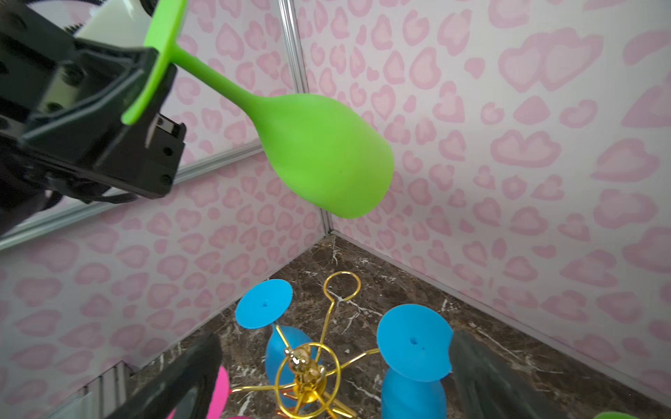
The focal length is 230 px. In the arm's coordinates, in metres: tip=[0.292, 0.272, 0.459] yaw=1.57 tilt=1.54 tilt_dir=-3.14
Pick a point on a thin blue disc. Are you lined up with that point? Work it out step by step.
Thin blue disc: pixel (416, 333)
Going straight down, the gripper lands: below the image
Gap right in the image ≈ 0.063 m
Gap up in the image ≈ 0.096 m
Image right, in the arm's axes = (cos(yaw), sin(yaw)) = (cos(1.57), sin(1.57)) = (0.001, 1.000)
Image up, in the arm's axes = (-sin(yaw), cos(yaw)) = (-1.000, 0.001)
Move = gap right × image right + gap up × image up = 0.063 × (0.001, 1.000) + 0.096 × (-1.000, 0.001) = (-0.096, 0.063) m
Goal = tip + move = (0.292, 0.272) + (-0.096, 0.063) = (0.196, 0.335) m
Length of the move = √((-0.096)² + 0.063²) = 0.115 m
Lined up (within 0.02 m)? 0.115 ≥ 0.02, so no
